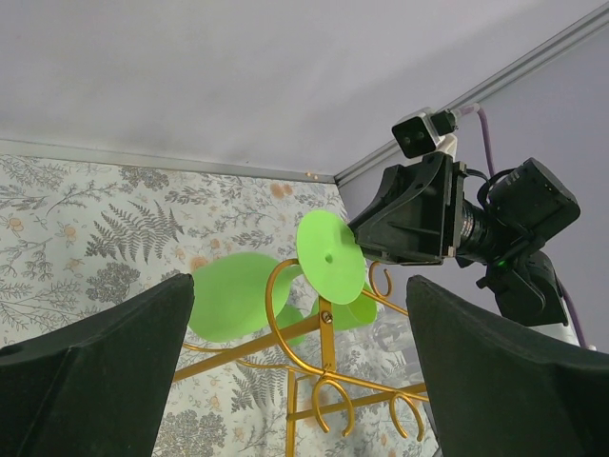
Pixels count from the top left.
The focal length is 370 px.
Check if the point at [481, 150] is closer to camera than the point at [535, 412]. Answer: no
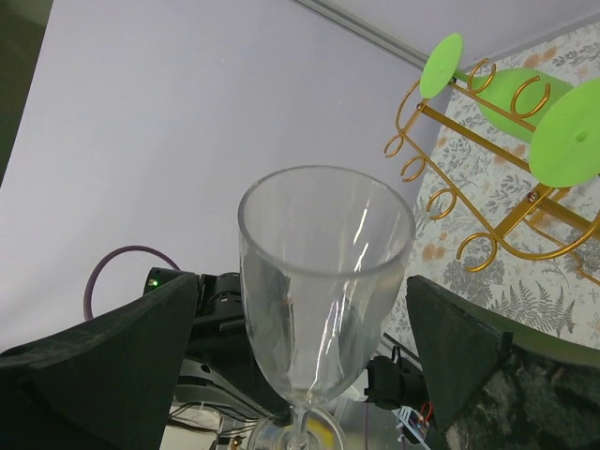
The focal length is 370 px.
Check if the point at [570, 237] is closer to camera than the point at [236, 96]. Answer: yes
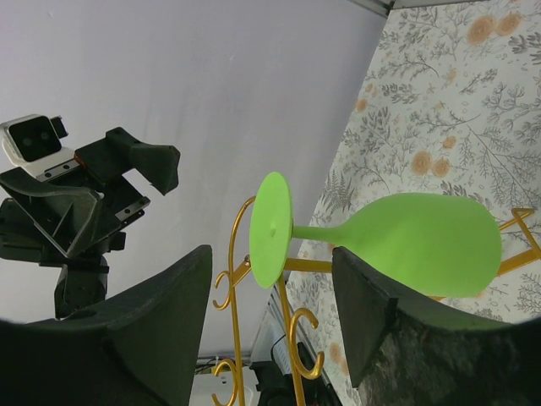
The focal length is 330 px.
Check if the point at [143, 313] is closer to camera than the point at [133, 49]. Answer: yes
